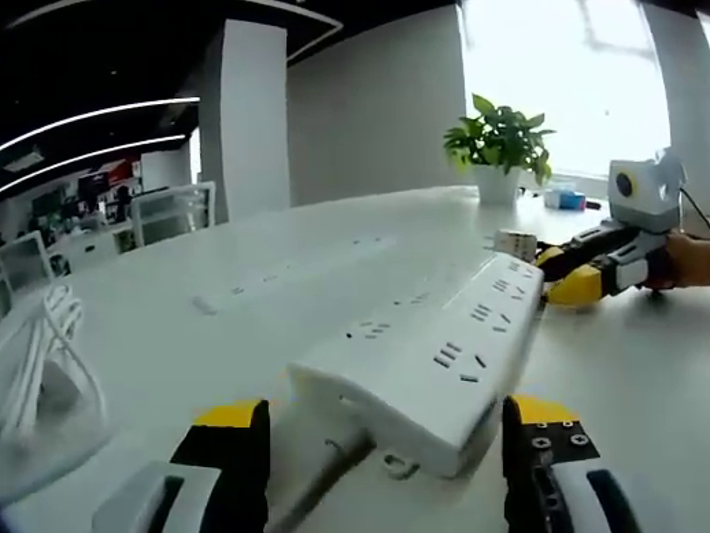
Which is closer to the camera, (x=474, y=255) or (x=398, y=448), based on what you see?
(x=398, y=448)

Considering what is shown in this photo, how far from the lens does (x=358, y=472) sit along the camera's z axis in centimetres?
9.6

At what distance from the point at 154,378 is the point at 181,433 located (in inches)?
2.44

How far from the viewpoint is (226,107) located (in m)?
2.065

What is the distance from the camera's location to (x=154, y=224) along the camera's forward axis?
1.093 m

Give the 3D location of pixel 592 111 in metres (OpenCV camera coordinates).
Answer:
(1.722, -1.172, 1.369)

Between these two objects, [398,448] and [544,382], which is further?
[544,382]

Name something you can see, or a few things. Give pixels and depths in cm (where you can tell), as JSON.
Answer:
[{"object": "tabletop", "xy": [668, 389]}, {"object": "potted plant", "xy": [499, 150], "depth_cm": 72.3}]

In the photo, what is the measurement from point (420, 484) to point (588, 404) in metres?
0.097

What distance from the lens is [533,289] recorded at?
0.608 ft

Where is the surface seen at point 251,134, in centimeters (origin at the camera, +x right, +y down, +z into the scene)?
(-95.0, -117.6, 231.0)

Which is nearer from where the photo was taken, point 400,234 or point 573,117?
point 400,234

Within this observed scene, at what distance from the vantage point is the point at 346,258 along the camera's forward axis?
1.226 ft

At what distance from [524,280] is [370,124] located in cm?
283.9

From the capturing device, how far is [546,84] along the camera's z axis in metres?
1.549

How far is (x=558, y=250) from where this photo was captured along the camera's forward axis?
22.5 cm

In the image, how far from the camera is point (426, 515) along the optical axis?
0.073 m

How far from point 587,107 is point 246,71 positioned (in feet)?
9.365
